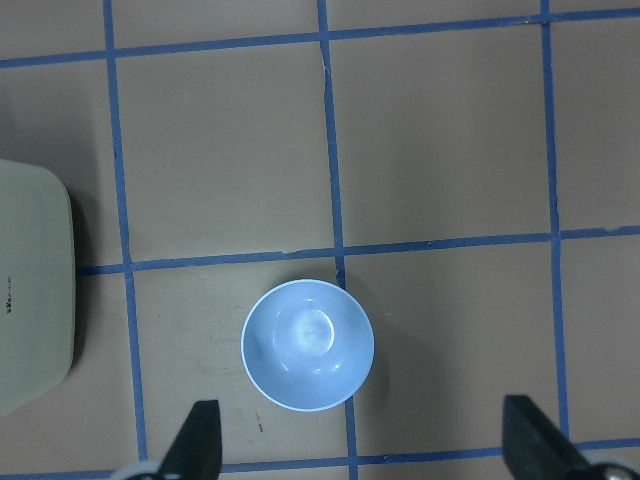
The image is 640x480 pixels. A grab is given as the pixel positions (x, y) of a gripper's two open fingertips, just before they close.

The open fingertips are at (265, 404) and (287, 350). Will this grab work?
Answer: Yes

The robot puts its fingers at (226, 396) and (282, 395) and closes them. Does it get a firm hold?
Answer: No

